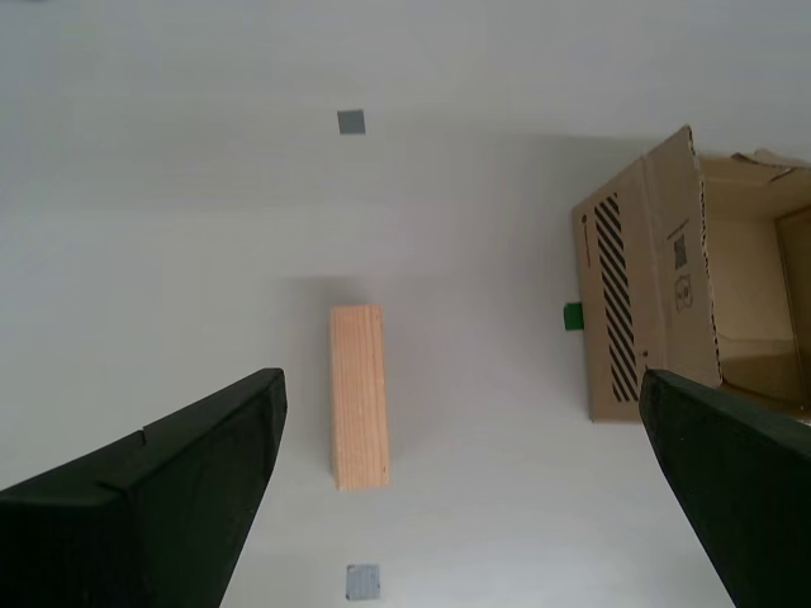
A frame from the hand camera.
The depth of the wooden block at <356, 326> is 350 millimetres.
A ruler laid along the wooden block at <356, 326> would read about 122 millimetres.
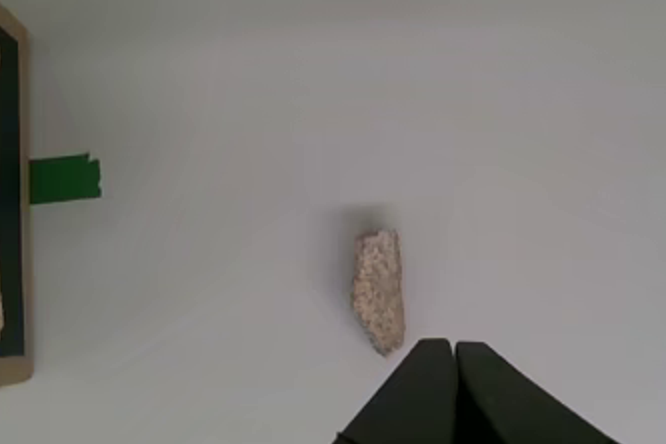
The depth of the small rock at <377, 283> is 419 millimetres.
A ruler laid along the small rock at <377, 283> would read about 66 millimetres.
